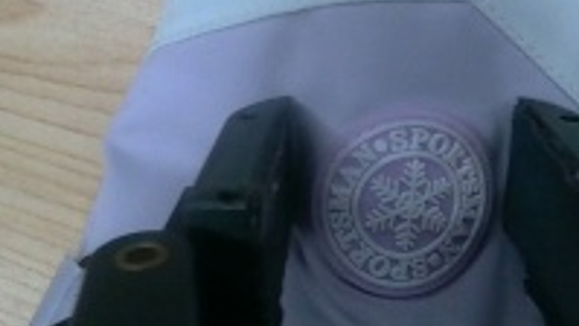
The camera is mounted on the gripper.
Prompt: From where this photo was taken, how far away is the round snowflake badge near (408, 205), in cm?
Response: ~9.6 cm

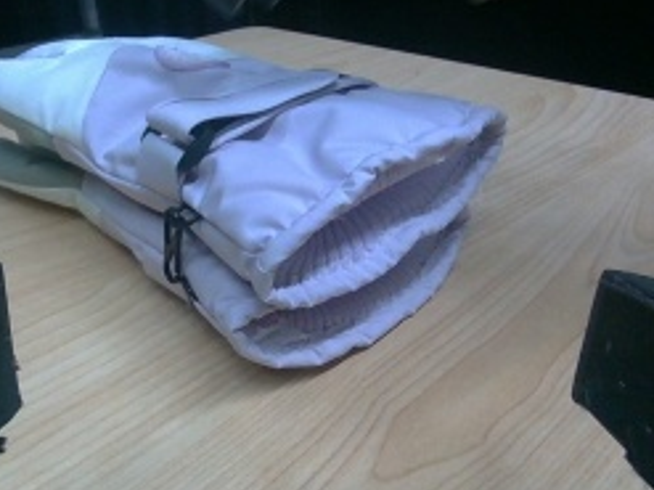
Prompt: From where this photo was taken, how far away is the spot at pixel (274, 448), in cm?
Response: ~15.9 cm

